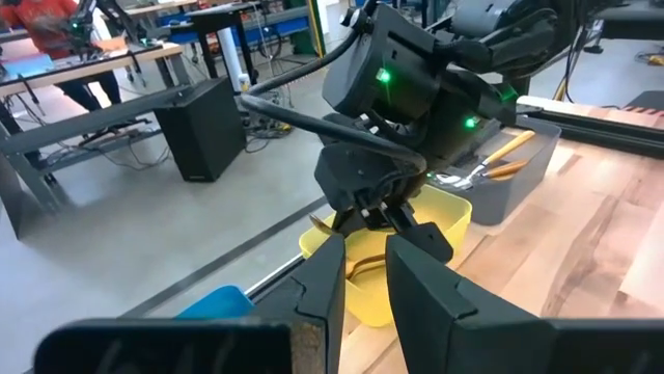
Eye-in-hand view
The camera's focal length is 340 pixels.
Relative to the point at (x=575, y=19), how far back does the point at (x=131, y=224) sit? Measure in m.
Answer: 1.82
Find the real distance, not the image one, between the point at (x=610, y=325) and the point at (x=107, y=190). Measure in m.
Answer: 2.97
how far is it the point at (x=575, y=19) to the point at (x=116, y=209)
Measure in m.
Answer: 2.59
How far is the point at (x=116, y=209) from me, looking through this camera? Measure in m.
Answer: 2.23
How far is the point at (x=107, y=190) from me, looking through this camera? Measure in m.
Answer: 2.46
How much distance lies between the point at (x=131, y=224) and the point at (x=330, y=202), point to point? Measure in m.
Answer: 2.19
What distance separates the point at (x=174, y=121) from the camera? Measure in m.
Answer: 2.11
